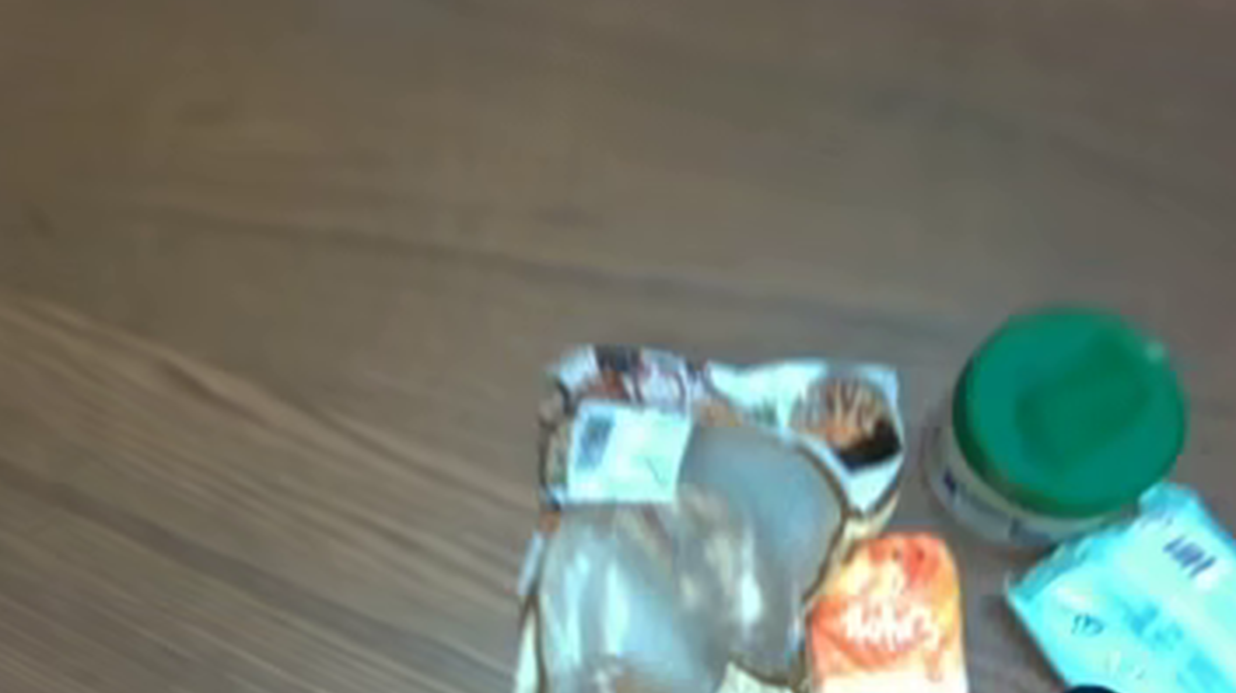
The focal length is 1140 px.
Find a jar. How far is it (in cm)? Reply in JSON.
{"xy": [1059, 428], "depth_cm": 35.1}
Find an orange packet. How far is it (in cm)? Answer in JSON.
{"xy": [891, 684], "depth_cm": 38.8}
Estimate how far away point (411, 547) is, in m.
0.461
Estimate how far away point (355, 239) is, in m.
0.515
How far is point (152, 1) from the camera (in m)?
0.586
